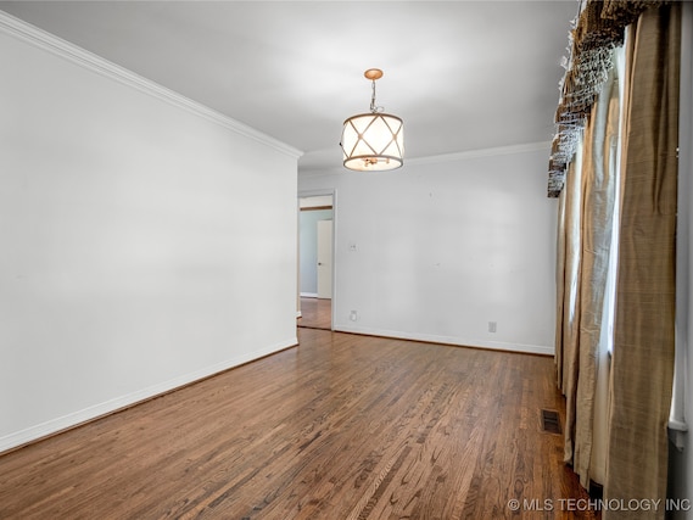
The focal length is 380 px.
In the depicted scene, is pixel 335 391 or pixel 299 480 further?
pixel 335 391

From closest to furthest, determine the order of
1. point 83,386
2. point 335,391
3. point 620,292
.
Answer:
point 620,292
point 83,386
point 335,391

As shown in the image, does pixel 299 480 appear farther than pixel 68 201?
No

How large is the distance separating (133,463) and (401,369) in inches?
102

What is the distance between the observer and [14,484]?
200 centimetres

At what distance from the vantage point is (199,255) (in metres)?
3.65

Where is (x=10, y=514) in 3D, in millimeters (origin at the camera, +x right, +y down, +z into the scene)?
(-1580, 1196, 1768)

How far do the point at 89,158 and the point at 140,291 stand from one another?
42.2 inches

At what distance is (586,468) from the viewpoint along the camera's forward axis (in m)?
1.93

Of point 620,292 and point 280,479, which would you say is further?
point 280,479

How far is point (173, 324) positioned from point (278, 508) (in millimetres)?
2071

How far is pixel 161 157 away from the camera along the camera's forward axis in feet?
10.7

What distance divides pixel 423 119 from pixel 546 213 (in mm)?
1999

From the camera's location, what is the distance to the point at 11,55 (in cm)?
231

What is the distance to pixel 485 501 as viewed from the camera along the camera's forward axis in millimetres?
1906

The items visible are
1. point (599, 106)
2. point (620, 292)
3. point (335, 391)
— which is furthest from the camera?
point (335, 391)

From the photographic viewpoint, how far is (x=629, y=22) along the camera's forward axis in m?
1.30

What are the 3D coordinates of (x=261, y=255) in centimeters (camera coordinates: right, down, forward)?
(-100, -6, 445)

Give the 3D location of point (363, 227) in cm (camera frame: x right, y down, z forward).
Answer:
(26, -50, 580)

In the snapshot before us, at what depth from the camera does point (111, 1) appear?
2.11 metres

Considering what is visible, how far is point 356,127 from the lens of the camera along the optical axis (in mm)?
2548

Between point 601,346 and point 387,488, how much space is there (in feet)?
4.19

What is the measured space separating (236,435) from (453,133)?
12.0 feet
